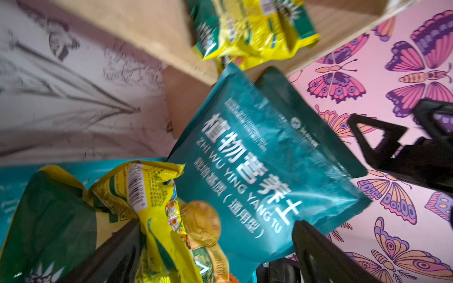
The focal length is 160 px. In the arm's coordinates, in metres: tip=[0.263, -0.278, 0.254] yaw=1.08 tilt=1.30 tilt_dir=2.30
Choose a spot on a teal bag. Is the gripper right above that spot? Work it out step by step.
Teal bag: pixel (271, 167)
Spot straight below the gripper: (83, 251)
Error right in the image ≈ 0.085 m
Error up in the image ≈ 0.070 m
Image right, in the arm's axes = (cos(yaw), sin(yaw)) = (cos(1.08), sin(1.08)) = (0.471, 0.882)
Image up, in the arm's axes = (-sin(yaw), cos(yaw)) = (-0.882, 0.471)
Move = error right × image right + error up × image up = 0.085 × (0.471, 0.882) + 0.070 × (-0.882, 0.471) = (-0.022, 0.108) m
New position = tip + move = (0.263, -0.278) + (-0.022, 0.108) = (0.241, -0.170) m
Distance to move = √((-0.022)² + 0.108²) = 0.110 m
Lined up (within 0.02 m)? 0.110 ≥ 0.02, so no
